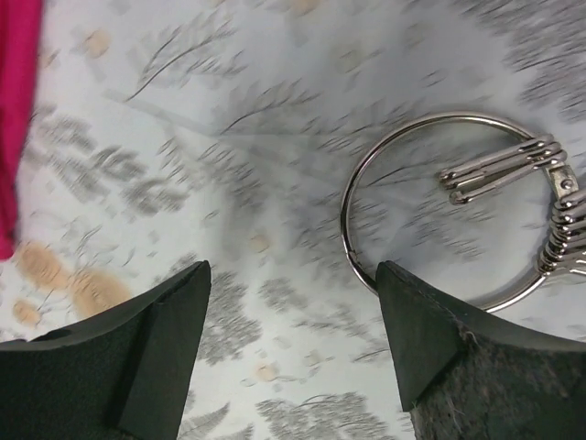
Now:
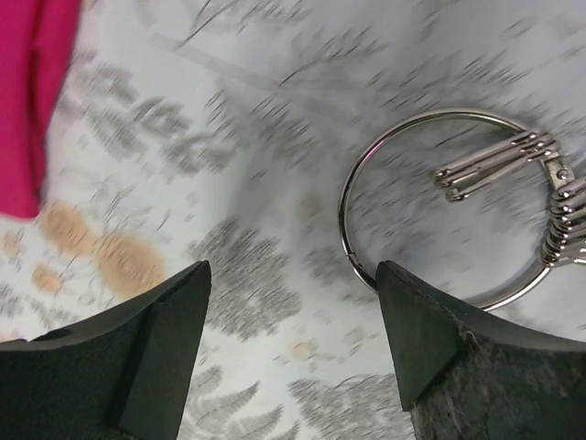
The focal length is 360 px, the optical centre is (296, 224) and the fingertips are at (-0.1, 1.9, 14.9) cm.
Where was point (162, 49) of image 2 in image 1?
[115, 102]
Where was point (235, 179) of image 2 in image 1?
[191, 218]
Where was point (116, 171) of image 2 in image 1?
[83, 213]
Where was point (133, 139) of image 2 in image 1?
[95, 184]
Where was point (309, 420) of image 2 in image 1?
[278, 437]
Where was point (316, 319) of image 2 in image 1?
[276, 344]
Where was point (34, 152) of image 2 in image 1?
[4, 198]
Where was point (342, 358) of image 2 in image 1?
[303, 380]
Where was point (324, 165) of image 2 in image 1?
[270, 204]
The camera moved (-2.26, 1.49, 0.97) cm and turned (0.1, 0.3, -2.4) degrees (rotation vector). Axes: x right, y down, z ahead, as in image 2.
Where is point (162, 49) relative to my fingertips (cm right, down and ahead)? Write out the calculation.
Match in image 1: (115, 102)
Lens distortion: small
Without the rotation = (115, 102) rotated by (-0.1, -0.3, 2.4) degrees = (118, 95)
Shift in y = 95 - 49 = 46 px
Pixels from centre = 95 - 224 = -129 px
Depth = (focal length * move down - pixels from centre * move ahead) / shift = (360 * 1.49 - (-129) * 0.97) / 46 = (536.4 - (-125.13)) / 46 = 661.53 / 46 = 14.4 cm
Right of the camera = (x - centre x) * depth / focal length = (162 - 296) * 14.4 / 360 = -5.4 cm
Down from the camera = (y - centre y) * depth / focal length = (49 - 224) * 14.4 / 360 = -7.0 cm
From the fingertips = (right, down, depth) - fingertips = (-5.4, -7.0, 14.4) - (-0.1, 1.9, 14.9) = (-5.3, -8.9, -0.5) cm
Between the fingers? no
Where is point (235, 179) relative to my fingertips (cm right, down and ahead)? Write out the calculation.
Match in image 1: (191, 218)
Lens distortion: small
Without the rotation = (191, 218) rotated by (-0.1, -0.3, 2.4) degrees = (189, 214)
Shift in x = 189 - 235 = -46 px
Pixels from centre = 189 - 296 = -107 px
Depth = (focal length * move right - pixels from centre * move ahead) / shift = (360 * (-2.26) - (-107) * 0.97) / (-46) = (-813.6 - (-103.79)) / (-46) = -709.81 / (-46) = 15.4 cm
Right of the camera = (x - centre x) * depth / focal length = (235 - 296) * 15.4 / 360 = -2.6 cm
Down from the camera = (y - centre y) * depth / focal length = (179 - 224) * 15.4 / 360 = -1.9 cm
From the fingertips = (right, down, depth) - fingertips = (-2.6, -1.9, 15.4) - (-0.1, 1.9, 14.9) = (-2.5, -3.8, 0.5) cm
Between the fingers? no
